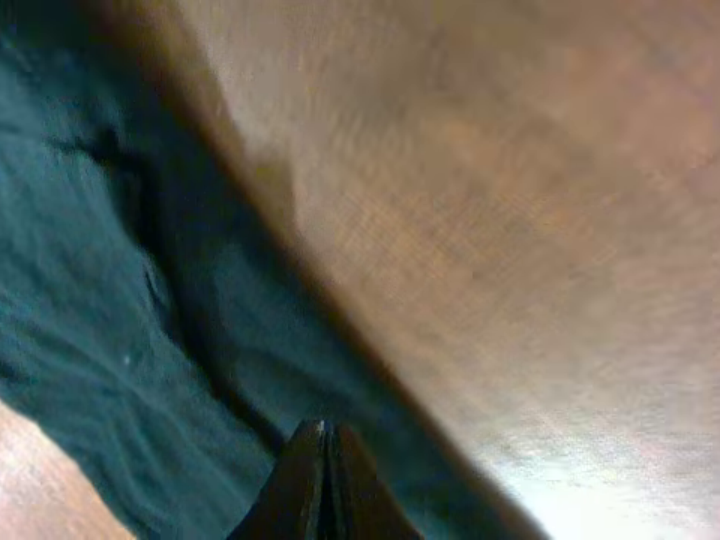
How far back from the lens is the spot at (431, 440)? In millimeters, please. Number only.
171
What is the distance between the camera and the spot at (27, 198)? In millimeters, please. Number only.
186
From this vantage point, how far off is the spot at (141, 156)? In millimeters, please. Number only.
167
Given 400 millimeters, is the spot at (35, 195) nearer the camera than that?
Yes
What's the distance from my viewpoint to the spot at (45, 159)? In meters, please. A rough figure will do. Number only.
0.17
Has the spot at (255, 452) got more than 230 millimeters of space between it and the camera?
No
